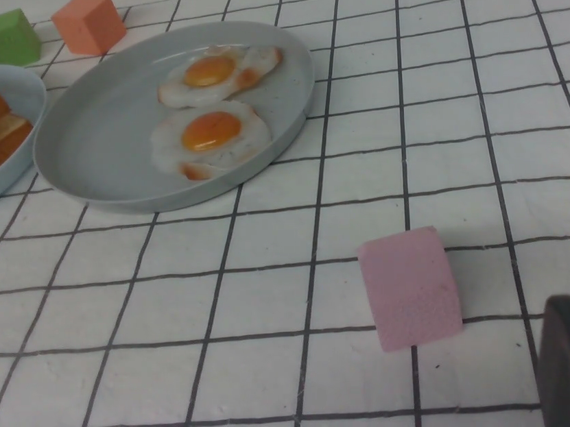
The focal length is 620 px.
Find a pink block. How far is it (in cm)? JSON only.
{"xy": [402, 260], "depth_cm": 25.3}
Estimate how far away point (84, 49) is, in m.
0.519
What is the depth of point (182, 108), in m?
0.427
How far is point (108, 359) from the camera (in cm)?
29.5
